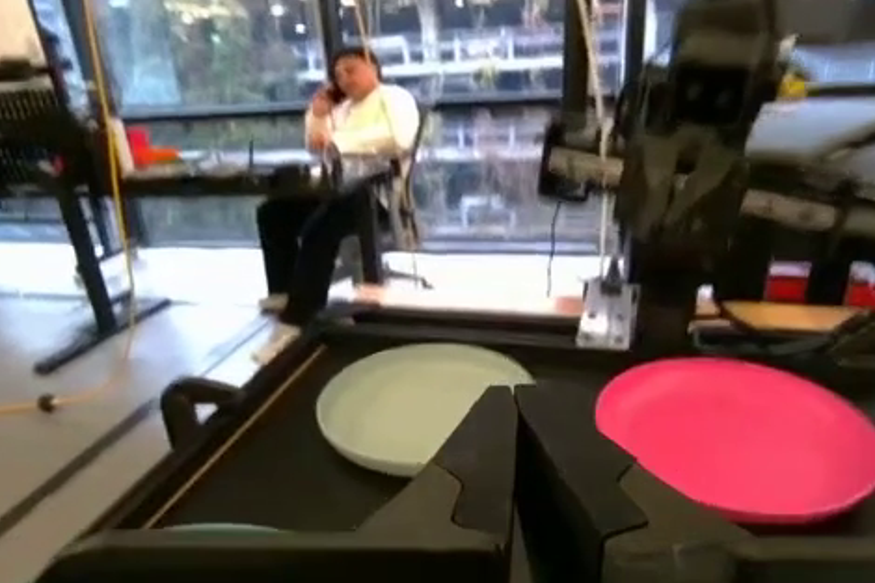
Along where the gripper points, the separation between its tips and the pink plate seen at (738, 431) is 31.7cm.
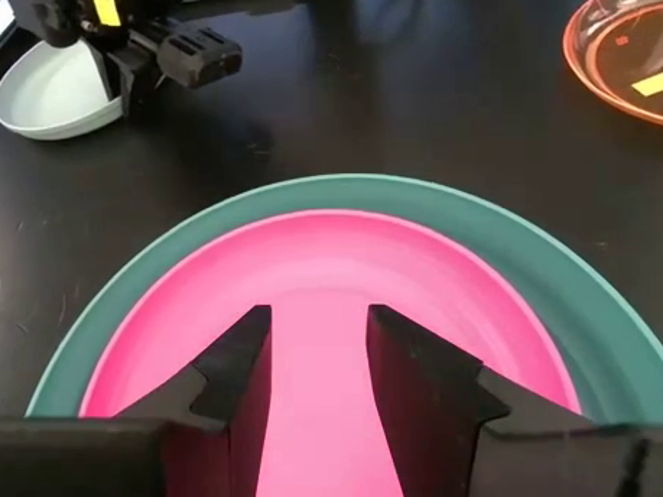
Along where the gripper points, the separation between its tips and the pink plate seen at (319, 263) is 11.7cm.
